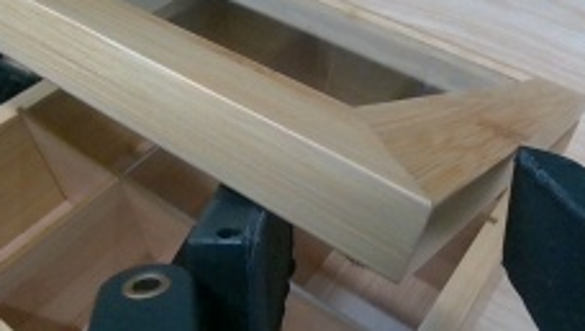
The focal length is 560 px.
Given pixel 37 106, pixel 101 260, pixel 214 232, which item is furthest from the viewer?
pixel 37 106

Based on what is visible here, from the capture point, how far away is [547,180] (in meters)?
0.083

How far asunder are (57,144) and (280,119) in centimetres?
20.8

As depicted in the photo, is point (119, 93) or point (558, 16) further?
point (558, 16)

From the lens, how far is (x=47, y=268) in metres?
0.231

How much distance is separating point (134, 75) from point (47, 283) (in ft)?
0.555

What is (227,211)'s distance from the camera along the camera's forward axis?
83 mm

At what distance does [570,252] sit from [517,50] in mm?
377

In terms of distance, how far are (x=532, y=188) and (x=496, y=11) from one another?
1.341ft

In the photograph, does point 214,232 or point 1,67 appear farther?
point 1,67

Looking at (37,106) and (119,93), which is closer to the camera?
(119,93)

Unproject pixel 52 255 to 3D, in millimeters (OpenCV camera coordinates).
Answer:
(-95, 36, 230)

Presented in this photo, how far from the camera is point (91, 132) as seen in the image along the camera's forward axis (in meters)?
0.308

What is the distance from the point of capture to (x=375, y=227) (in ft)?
0.258

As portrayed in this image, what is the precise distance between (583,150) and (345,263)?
7.04 inches

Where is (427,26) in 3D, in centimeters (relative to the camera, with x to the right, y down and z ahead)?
(10.8, -11.1, 43.8)

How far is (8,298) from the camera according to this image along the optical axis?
0.222 m

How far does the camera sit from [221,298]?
0.245 feet

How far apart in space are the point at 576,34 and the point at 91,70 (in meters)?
0.425

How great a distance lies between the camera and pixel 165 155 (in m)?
0.256

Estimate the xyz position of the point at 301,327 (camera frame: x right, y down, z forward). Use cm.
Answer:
(0.4, 6.3, 21.6)

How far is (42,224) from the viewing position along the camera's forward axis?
1.010 feet

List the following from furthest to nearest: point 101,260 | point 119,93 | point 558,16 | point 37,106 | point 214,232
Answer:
point 558,16, point 37,106, point 101,260, point 119,93, point 214,232
